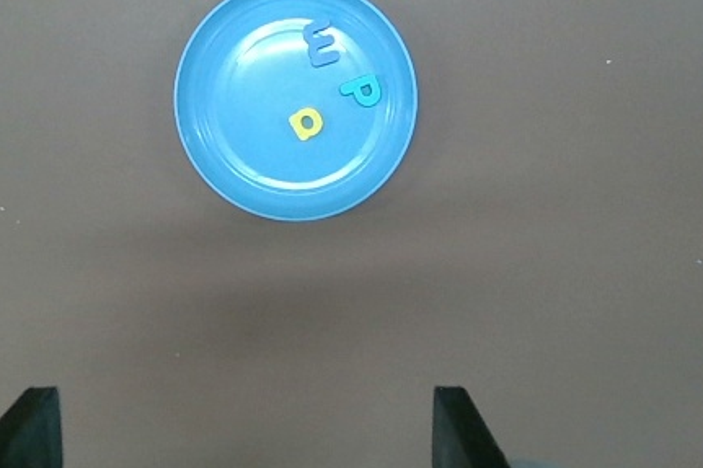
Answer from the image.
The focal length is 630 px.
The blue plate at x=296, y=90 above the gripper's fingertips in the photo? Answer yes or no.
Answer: Yes.
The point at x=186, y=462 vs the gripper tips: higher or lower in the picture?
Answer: Lower.
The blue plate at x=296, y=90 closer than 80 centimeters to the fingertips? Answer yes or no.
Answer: Yes.
